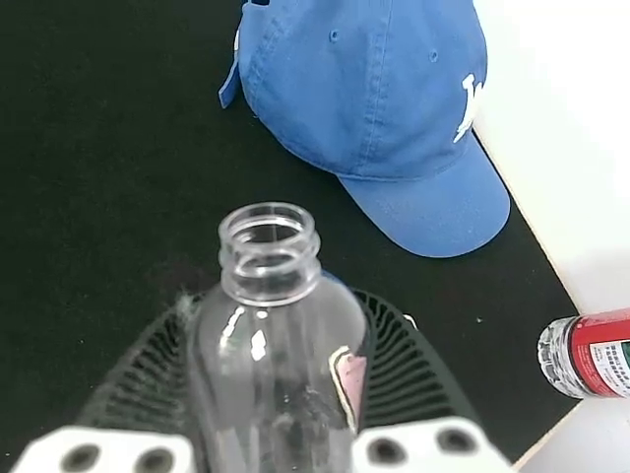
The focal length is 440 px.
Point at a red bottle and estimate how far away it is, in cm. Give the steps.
Pixel: (590, 356)
Opposite edges: (583, 315), (583, 398)
Apparent size = 398 - 315 = 83 px
True size ≈ 6.1 cm
Depth = focal length · true size / apparent size = 440 · 6.1 / 83 = 32.3 cm
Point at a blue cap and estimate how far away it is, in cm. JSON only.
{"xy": [365, 108], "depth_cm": 27.9}
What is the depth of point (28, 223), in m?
0.26
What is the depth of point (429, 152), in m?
0.30
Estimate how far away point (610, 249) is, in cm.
36.3
